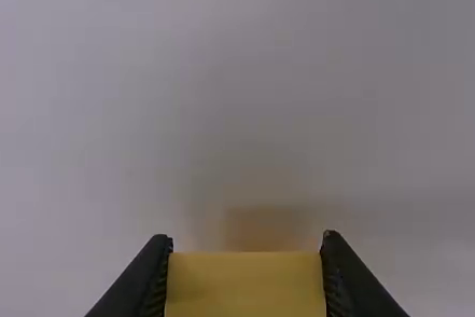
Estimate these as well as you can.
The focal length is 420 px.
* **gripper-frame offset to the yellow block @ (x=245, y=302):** Right 0.0 centimetres; down 0.0 centimetres; back 1.2 centimetres.
